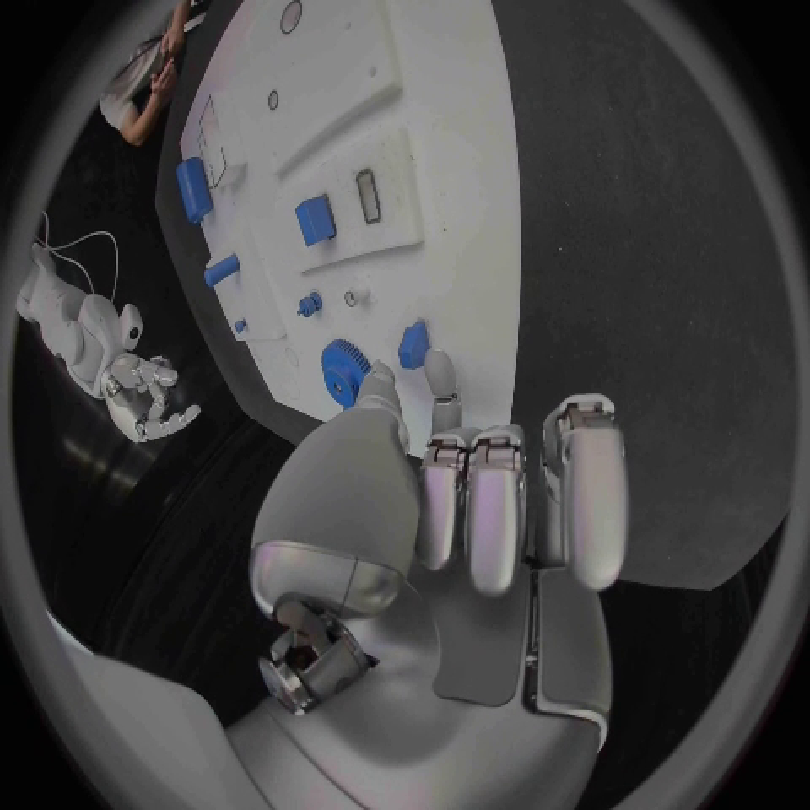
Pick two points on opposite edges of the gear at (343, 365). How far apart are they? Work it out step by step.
True size ≈ 4.7 cm
Edge pixels: (331, 394), (352, 345)
Apparent size = √((352 − 331)² + (394 − 345)²) = 53 px
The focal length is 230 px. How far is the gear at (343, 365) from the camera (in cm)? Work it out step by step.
Distance = focal length × true size / apparent size = 230 × 4.7 / 53 = 20.4 cm
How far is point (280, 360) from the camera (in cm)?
27.9
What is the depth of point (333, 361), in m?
0.196
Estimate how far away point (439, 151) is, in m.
0.082
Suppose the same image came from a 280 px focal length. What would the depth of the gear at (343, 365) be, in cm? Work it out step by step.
Distance = focal length × true size / apparent size = 280 × 4.7 / 53 = 24.8 cm
